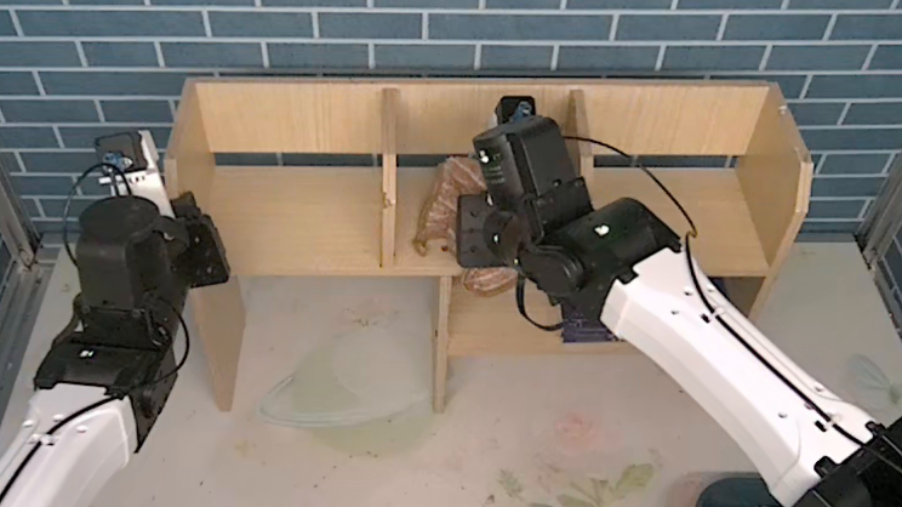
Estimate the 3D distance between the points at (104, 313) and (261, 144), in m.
0.337
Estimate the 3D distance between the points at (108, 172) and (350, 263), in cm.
25.6
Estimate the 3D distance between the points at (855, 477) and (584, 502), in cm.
42.9
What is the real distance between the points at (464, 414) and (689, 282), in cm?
50.2
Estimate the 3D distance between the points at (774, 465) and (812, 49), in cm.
68.3
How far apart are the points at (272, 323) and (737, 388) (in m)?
0.699
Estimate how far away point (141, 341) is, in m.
0.641
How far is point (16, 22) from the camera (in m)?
1.018
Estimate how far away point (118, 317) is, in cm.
63.8
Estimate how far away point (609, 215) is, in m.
0.638
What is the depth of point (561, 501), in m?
0.984
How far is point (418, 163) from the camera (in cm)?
90.4
